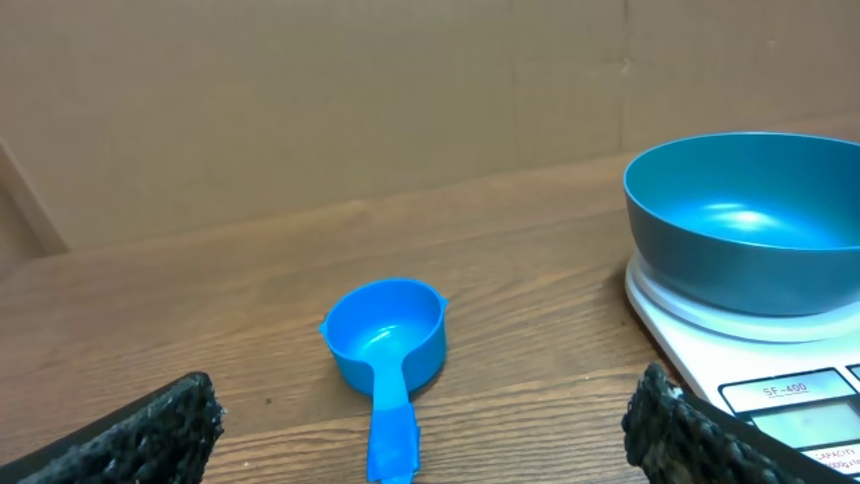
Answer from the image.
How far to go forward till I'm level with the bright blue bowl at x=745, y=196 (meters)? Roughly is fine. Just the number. 0.26
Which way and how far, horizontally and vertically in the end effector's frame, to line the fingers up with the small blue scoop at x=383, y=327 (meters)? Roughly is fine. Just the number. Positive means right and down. -0.04, 0.15
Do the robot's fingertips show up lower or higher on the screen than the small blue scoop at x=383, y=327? lower
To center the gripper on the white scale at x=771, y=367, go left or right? right
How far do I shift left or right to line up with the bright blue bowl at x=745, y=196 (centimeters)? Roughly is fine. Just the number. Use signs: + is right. 25
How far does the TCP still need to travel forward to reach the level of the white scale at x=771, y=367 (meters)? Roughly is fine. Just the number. 0.13
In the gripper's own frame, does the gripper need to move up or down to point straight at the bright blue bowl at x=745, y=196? down
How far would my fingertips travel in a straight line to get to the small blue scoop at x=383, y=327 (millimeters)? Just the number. 269
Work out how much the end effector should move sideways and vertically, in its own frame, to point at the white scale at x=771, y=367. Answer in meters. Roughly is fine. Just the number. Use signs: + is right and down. 0.20, 0.11
